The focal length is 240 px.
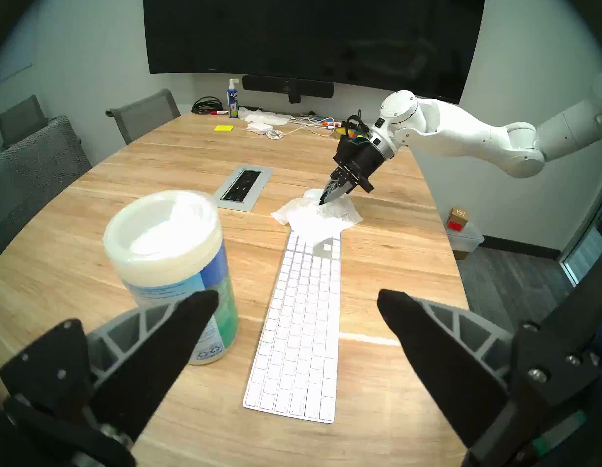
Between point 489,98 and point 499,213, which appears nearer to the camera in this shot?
point 489,98

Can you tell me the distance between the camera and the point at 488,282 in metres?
1.497

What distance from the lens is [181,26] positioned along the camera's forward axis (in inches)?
38.53

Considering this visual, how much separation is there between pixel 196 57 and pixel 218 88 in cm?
22.2

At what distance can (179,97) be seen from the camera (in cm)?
134.1

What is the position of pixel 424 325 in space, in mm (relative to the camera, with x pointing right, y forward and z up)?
(43, 80, -32)

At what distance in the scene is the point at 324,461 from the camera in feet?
0.776

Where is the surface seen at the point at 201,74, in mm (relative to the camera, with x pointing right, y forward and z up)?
(-570, 1245, 908)

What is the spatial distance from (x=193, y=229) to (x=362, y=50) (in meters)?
1.163

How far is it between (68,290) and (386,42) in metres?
1.347

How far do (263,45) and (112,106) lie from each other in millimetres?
1198

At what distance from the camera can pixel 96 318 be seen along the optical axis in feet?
1.102

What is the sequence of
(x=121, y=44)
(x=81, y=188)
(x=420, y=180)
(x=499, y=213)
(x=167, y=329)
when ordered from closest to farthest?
(x=167, y=329) < (x=81, y=188) < (x=420, y=180) < (x=121, y=44) < (x=499, y=213)

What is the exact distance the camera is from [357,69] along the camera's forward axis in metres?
1.013

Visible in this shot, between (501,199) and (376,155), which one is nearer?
(376,155)

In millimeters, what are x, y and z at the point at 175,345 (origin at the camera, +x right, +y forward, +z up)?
(-43, 78, -39)

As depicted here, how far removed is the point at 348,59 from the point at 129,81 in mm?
1357

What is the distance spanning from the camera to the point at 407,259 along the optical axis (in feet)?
1.640

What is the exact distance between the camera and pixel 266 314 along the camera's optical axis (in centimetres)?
38.0

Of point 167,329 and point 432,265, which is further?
point 432,265

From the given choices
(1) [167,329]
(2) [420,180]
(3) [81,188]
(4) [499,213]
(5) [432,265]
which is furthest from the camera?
(4) [499,213]

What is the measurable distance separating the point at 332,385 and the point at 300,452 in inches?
3.53

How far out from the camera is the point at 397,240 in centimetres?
54.7
